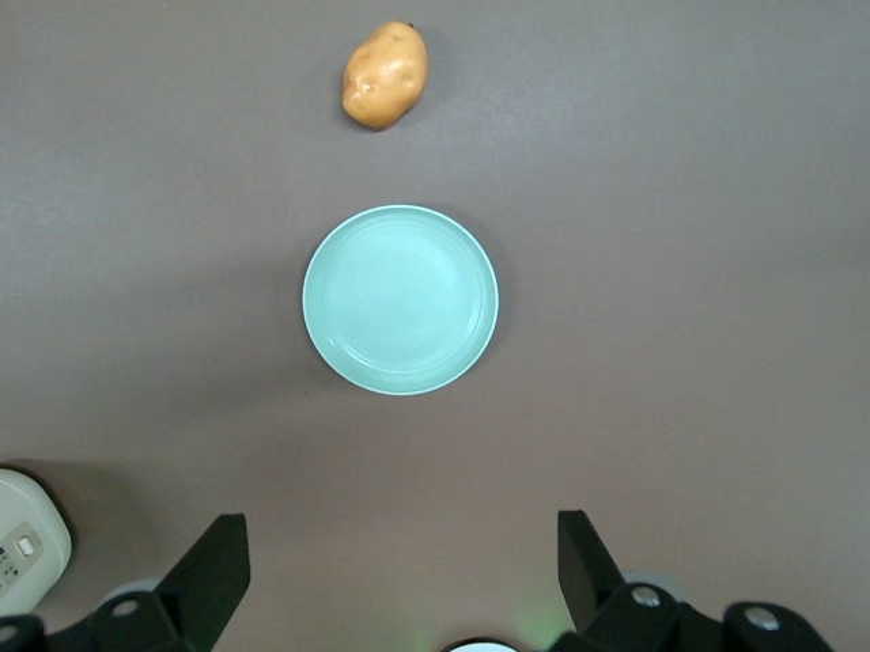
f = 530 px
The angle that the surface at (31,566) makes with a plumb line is 2°.
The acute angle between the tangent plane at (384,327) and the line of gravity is 89°.
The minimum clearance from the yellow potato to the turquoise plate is 7.1 cm.
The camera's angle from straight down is 16°.
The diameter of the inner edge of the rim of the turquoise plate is 18.0 cm.
